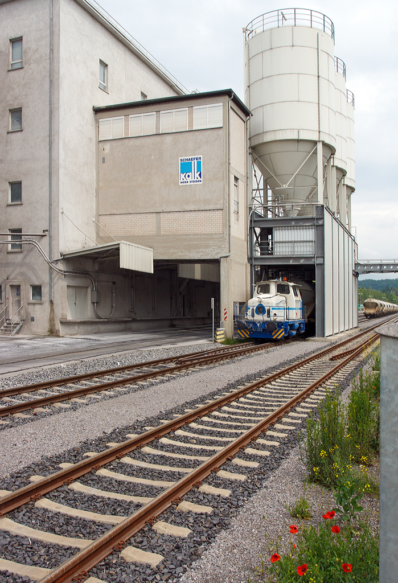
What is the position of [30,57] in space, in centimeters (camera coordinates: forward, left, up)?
(2394, 925, 1283)

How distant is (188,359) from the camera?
583 inches

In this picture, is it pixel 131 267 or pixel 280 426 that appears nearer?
pixel 280 426

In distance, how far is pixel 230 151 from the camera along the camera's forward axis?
23312mm

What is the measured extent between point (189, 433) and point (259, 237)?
21451 mm

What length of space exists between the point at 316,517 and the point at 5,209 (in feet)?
81.3

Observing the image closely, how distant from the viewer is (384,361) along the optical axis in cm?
224

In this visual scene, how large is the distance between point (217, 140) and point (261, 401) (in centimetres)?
1756

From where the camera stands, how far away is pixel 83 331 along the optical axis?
24.2 m

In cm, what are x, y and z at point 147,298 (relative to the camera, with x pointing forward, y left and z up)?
(3138, 369, -47)

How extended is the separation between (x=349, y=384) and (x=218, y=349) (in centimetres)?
812

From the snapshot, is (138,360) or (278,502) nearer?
(278,502)

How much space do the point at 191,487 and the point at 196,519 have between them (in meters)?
0.61

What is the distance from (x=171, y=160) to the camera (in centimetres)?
2386

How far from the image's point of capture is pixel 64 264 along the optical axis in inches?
910

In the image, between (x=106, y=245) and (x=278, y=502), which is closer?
(x=278, y=502)

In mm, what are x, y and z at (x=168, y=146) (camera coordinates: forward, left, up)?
(23859, 1682, 7958)

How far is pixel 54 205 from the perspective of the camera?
23016 mm

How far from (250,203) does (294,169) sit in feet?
11.2

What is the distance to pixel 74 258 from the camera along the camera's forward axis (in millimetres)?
23766

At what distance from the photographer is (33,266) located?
23547 mm

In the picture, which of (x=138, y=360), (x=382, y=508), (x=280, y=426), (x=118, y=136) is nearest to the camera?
(x=382, y=508)

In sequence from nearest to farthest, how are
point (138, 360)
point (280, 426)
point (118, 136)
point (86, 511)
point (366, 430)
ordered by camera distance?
point (86, 511) < point (366, 430) < point (280, 426) < point (138, 360) < point (118, 136)
